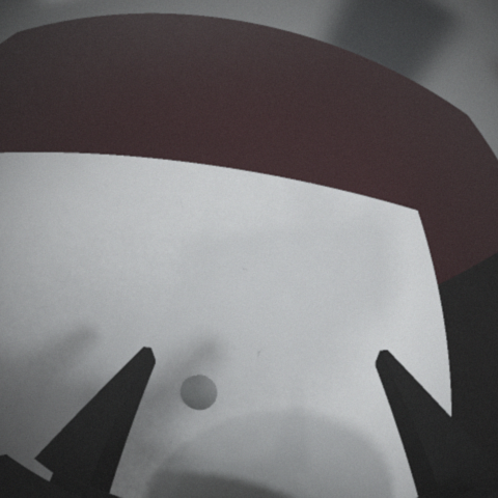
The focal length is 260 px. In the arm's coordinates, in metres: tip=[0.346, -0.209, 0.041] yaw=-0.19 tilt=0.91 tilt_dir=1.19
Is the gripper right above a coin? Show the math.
Coin: pixel (198, 392)
Where the gripper would land if lowered straight down: (241, 365)
Offset right in the image ≈ -0.028 m
Offset up in the image ≈ -0.021 m
Image right, in the arm's axes = (cos(yaw), sin(yaw)) = (cos(-0.19), sin(-0.19)) = (0.982, -0.189)
Image up, in the arm's axes = (-sin(yaw), cos(yaw)) = (0.189, 0.982)
Move = offset right · image right + offset up · image up = -0.028 · (0.982, -0.189) + (-0.021) · (0.189, 0.982) = (-0.031, -0.015) m
New position = tip + move = (0.346, -0.209) + (-0.031, -0.015) = (0.315, -0.224) m
Distance to move = √((-0.031)² + (-0.015)²) = 0.034 m
Lined up (within 0.02 m)? 0.034 ≥ 0.02, so no
